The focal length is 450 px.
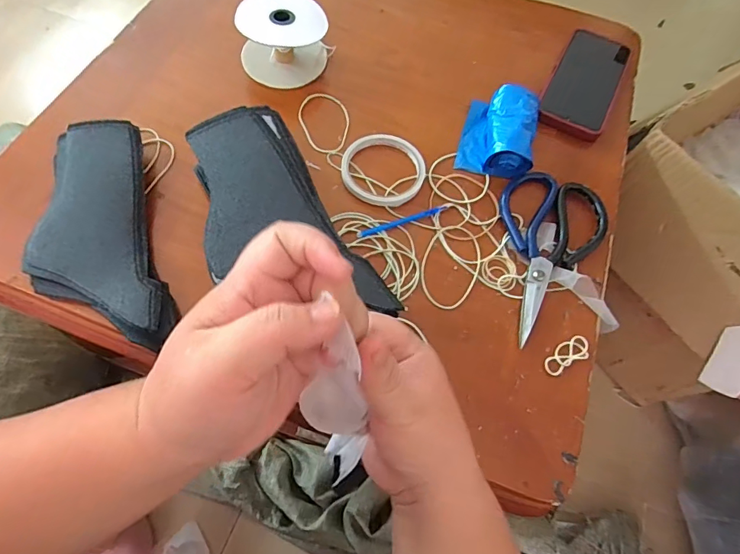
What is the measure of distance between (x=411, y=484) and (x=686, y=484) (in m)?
0.642

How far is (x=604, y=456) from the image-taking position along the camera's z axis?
820 mm

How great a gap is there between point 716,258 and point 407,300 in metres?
0.388

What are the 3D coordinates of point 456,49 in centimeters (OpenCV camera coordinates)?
(10.6, -28.3, 57.1)

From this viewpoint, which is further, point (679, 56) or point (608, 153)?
point (679, 56)

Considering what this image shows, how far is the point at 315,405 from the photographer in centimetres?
24.5

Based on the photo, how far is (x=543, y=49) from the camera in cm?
58.8

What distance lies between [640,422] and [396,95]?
0.697 metres

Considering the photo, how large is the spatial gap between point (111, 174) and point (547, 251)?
433 millimetres

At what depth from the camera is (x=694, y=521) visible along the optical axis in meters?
0.669

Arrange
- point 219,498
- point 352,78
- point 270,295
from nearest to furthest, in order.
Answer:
point 270,295
point 352,78
point 219,498

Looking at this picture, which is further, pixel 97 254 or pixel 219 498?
pixel 219 498

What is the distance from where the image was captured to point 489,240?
46.4 cm

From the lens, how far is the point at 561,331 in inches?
16.84

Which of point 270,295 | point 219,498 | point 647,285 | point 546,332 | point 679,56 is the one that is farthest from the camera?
point 679,56

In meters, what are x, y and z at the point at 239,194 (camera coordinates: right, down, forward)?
(-0.110, -0.070, 0.376)

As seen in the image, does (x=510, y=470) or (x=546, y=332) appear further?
(x=546, y=332)

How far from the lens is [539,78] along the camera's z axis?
1.835ft

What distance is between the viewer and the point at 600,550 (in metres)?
0.669

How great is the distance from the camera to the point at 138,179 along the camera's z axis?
0.430 metres

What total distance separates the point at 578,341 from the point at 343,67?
406 millimetres

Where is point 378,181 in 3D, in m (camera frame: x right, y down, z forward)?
(0.009, -0.103, 0.488)

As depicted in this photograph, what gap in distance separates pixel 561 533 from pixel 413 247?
532 millimetres
